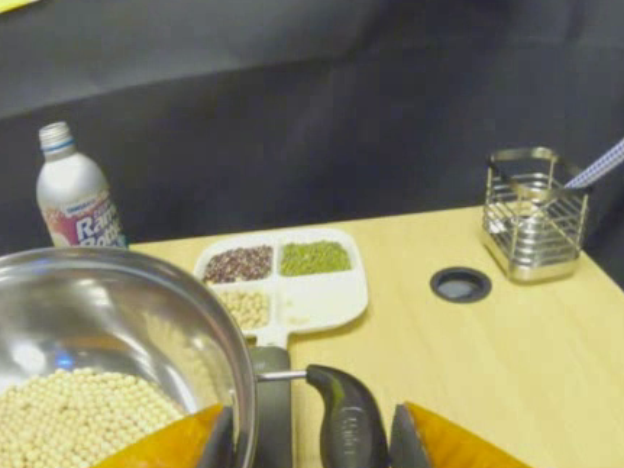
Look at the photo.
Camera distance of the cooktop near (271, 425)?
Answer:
About 227 millimetres
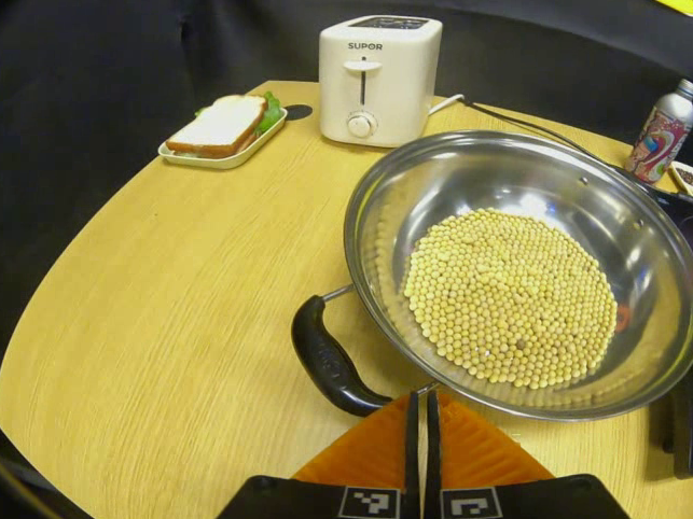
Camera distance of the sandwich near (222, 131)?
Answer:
About 359 millimetres
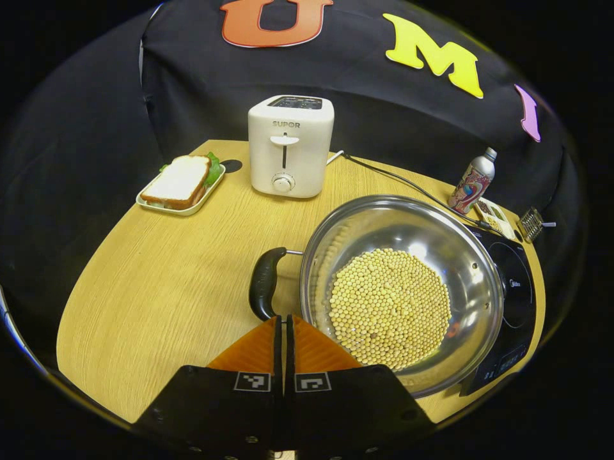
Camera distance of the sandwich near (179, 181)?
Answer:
About 271 millimetres
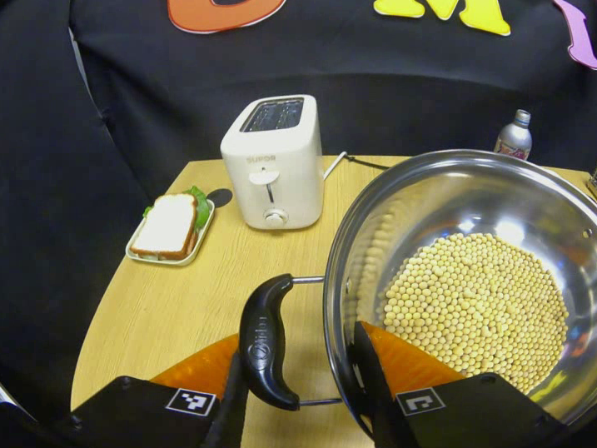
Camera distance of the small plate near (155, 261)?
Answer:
About 351 millimetres
